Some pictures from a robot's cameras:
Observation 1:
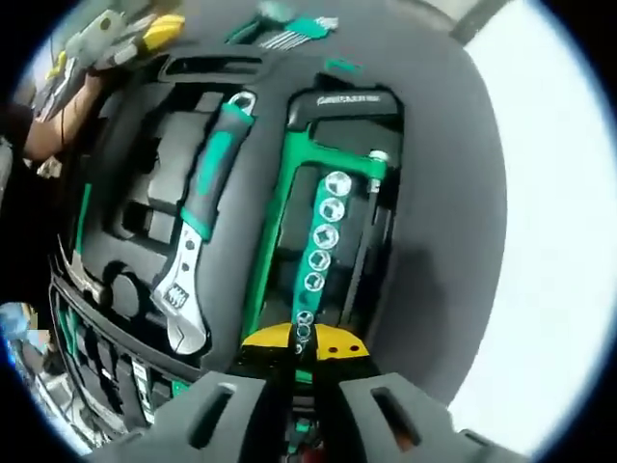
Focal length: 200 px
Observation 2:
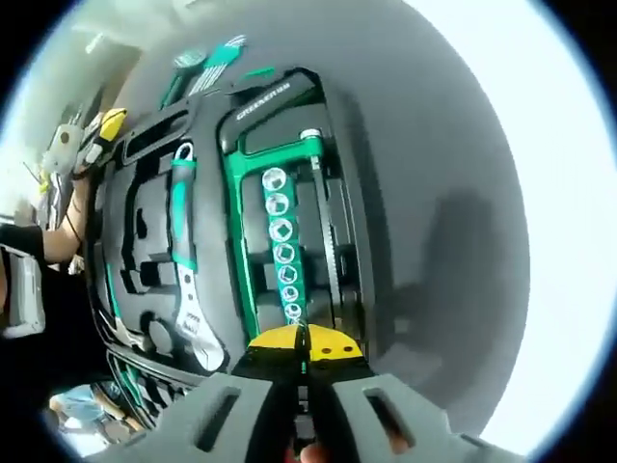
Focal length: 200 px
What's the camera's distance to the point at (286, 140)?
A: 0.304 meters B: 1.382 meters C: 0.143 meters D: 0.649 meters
C
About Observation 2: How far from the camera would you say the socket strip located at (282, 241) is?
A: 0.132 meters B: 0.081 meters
A
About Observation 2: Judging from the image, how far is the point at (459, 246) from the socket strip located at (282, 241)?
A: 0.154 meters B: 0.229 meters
A
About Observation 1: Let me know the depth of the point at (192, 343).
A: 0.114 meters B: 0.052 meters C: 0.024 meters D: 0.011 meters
A
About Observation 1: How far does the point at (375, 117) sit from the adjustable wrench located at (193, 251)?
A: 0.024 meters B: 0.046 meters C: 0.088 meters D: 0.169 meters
D
